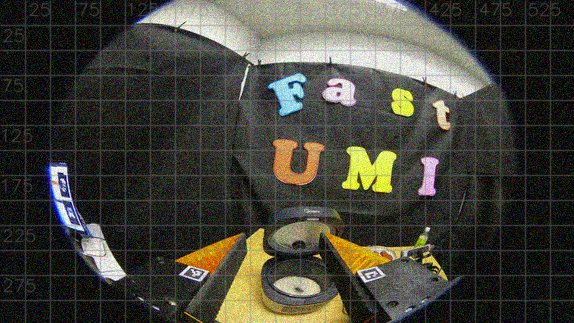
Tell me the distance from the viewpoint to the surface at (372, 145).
0.840 m
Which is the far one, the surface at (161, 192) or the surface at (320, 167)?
the surface at (320, 167)
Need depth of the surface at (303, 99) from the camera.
0.933 m
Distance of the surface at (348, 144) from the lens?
0.876 m
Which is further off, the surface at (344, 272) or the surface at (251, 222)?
the surface at (251, 222)
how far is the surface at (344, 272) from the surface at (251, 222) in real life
1.018 m
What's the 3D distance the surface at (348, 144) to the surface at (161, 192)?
1.065 m
